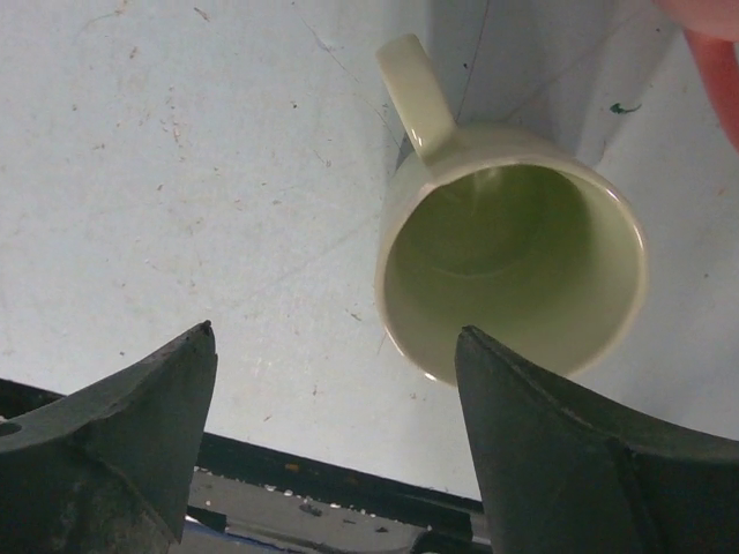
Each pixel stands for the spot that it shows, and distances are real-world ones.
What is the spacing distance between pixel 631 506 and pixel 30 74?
280 millimetres

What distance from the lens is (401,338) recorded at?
176mm

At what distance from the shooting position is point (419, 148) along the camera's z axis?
0.513ft

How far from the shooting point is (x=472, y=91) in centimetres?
22.2

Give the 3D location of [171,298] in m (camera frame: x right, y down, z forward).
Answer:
(-0.113, 0.012, 0.276)

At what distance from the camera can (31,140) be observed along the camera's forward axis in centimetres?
23.8

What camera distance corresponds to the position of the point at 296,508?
13.60 inches

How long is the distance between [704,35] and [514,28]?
2.66 inches

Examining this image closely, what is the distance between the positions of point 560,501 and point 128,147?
0.783 ft

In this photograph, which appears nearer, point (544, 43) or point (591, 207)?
point (591, 207)

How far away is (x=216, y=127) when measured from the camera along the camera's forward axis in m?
0.232

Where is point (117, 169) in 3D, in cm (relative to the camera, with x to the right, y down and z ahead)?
(-12.8, -5.5, 24.3)

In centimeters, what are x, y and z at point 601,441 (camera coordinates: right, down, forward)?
(3.2, 2.3, 7.0)

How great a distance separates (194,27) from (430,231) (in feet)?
0.463

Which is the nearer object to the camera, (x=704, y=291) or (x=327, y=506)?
(x=704, y=291)

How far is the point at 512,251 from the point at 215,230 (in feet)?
0.495

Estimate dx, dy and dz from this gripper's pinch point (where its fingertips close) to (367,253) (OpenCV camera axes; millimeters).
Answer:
(9, -29, 109)

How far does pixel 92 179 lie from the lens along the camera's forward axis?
246 mm

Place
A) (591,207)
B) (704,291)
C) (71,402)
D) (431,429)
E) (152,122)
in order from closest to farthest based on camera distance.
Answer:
(71,402)
(591,207)
(152,122)
(704,291)
(431,429)

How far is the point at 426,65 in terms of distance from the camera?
14.9cm

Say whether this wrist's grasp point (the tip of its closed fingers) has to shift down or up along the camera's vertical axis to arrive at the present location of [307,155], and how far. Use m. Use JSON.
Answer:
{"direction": "up", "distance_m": 0.075}

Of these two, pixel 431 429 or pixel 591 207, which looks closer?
pixel 591 207

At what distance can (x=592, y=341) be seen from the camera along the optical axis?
0.179 m

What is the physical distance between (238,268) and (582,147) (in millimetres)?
179

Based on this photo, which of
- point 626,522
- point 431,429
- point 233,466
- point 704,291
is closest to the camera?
point 626,522

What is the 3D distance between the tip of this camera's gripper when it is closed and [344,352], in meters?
0.141

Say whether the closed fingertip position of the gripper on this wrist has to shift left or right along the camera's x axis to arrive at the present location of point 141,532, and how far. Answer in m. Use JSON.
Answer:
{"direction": "left", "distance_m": 0.032}
